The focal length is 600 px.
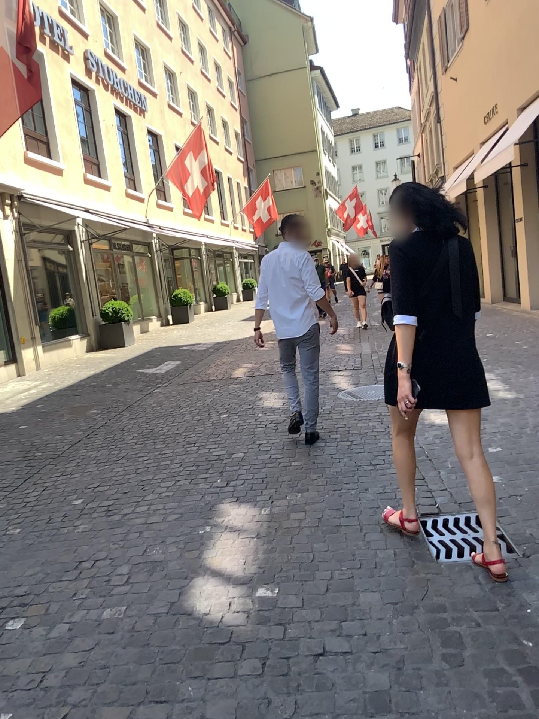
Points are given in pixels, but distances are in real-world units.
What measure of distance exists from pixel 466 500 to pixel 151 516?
6.00ft

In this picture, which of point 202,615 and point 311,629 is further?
point 202,615

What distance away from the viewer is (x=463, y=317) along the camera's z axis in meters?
2.57

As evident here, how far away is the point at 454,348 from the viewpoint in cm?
252

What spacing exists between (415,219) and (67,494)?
3.10 meters

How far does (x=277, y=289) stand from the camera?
4.48 m

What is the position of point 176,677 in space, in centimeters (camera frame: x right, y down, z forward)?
(-32, 109, 205)

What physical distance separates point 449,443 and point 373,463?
1.76ft

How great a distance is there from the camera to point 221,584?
8.69ft

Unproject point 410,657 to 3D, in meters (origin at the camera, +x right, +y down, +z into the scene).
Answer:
(0.47, 1.02, 2.04)

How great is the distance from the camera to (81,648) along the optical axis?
2279 mm

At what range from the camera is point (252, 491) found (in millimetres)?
3777

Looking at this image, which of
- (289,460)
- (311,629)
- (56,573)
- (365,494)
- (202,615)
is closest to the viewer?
(311,629)

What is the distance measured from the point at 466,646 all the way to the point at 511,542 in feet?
3.34

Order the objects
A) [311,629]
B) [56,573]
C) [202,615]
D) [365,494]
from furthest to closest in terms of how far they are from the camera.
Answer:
1. [365,494]
2. [56,573]
3. [202,615]
4. [311,629]

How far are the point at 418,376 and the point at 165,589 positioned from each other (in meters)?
1.45

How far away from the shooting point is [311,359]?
455cm

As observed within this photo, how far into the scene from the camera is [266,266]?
457 cm

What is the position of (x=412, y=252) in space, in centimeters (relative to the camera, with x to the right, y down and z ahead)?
(59, -43, 247)

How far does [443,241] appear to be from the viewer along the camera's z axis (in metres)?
2.50

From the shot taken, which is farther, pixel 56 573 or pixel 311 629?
pixel 56 573

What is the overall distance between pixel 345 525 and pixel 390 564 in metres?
0.48
